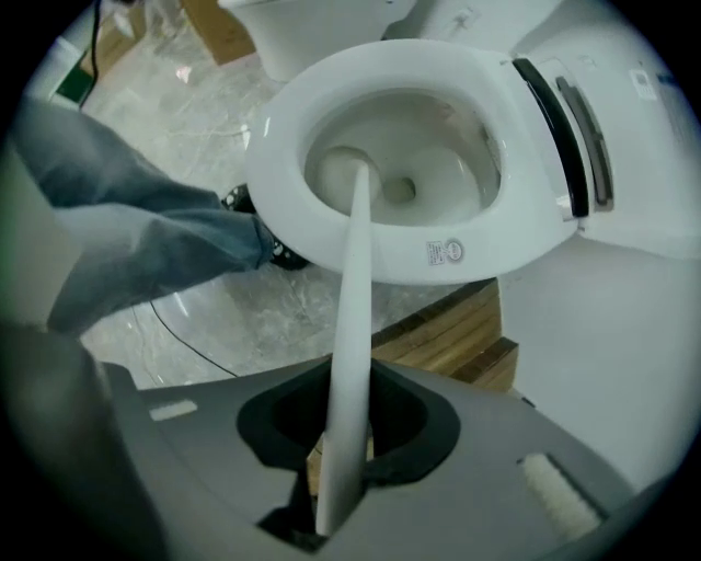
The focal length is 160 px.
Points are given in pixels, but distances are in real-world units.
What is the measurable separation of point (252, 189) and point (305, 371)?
6.41 inches

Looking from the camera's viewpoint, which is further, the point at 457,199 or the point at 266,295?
the point at 266,295

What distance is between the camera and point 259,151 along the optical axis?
128mm

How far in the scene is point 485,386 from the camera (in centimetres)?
57.0

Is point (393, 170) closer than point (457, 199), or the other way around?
point (457, 199)

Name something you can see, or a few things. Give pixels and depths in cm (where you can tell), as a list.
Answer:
- white ceramic toilet bowl (287, 214): 14.4 cm
- toilet brush (353, 275)

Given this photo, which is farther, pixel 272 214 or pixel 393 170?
pixel 393 170

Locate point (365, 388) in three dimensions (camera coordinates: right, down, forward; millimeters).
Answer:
(7, 68, 90)

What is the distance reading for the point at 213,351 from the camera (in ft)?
1.82

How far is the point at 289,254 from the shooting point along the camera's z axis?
1.641ft

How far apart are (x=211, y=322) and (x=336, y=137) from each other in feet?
2.51

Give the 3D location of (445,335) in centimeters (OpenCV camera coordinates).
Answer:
(37.1, 23.7, 60.0)

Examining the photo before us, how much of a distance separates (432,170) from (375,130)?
0.17 meters

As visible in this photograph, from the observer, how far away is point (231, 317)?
0.55 meters

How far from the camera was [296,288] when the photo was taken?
574mm

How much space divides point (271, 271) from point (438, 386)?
1.960ft

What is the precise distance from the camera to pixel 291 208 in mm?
144

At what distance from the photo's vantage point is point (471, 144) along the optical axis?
0.833ft
